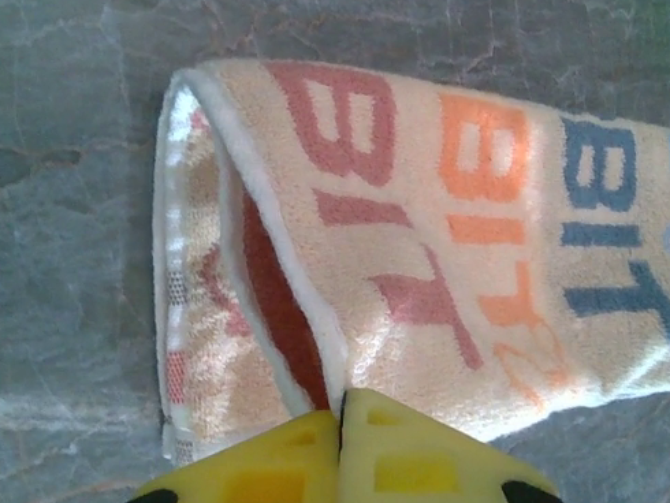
In this picture, how far from the camera is the cream towel located at (450, 250)? Measure in cm.
16.8 cm
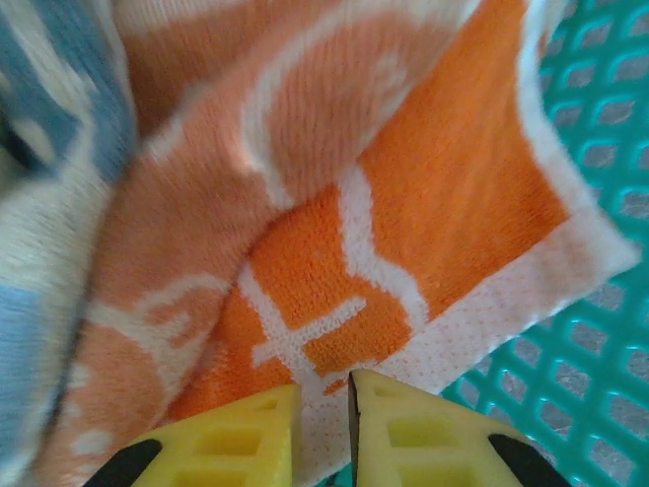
In this picture, how far from the camera is point (258, 110)? Measure in cm.
7.3 cm
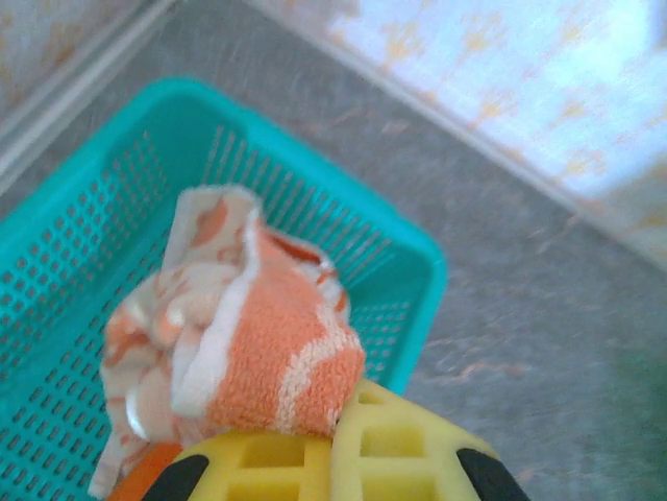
In this picture, how far from the camera is point (60, 327)? Measure in cm.
30.8 cm
